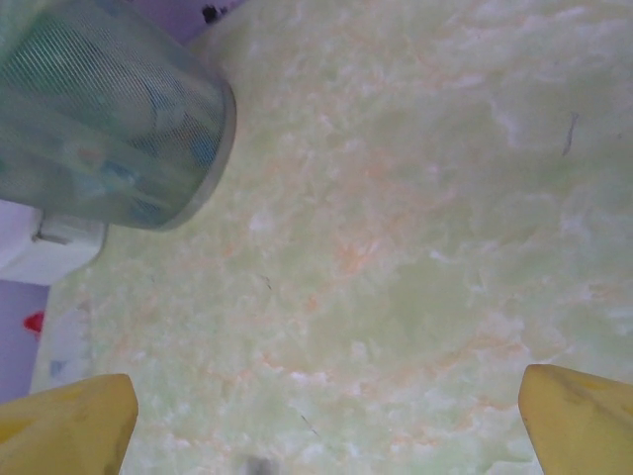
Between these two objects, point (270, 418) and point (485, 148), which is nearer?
point (485, 148)

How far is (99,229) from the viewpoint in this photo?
1.790 ft

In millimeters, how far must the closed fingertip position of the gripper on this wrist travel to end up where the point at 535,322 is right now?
175

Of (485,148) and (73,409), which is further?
(485,148)

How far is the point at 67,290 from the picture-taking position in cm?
59.1

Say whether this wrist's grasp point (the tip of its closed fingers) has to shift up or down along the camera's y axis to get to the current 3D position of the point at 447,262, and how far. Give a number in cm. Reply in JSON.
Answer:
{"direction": "up", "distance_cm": 2.0}

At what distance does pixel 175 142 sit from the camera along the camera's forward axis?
1.226ft

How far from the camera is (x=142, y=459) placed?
390 millimetres

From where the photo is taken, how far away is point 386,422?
0.255 meters

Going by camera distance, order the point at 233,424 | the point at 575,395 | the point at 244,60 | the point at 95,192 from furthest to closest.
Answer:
the point at 244,60 → the point at 95,192 → the point at 233,424 → the point at 575,395

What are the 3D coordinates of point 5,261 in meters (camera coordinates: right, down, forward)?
(-0.431, 0.032, 0.523)

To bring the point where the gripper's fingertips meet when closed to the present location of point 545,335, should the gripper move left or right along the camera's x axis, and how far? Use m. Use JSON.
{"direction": "right", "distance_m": 0.125}

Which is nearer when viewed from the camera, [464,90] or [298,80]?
[464,90]

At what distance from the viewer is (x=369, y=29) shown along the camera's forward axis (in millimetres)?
349

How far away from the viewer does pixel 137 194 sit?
1.265 feet

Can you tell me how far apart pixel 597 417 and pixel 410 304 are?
198 mm

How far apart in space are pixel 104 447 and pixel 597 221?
24.6cm

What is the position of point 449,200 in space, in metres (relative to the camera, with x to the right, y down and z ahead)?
(0.090, -0.026, 0.266)

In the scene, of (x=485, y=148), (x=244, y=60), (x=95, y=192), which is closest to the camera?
(x=485, y=148)

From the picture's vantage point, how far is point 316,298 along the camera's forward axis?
12.29 inches

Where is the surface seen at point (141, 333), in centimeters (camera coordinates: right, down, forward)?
(-20.6, 11.1, 44.5)

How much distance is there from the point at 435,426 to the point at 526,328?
0.082m

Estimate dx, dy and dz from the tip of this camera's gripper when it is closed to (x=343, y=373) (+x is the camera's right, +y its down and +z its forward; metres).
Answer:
(0.016, 0.063, 0.189)

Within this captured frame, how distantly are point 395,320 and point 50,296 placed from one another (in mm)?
607

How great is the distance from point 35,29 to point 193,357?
0.981ft

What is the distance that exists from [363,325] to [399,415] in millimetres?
64

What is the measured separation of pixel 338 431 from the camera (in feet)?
0.894
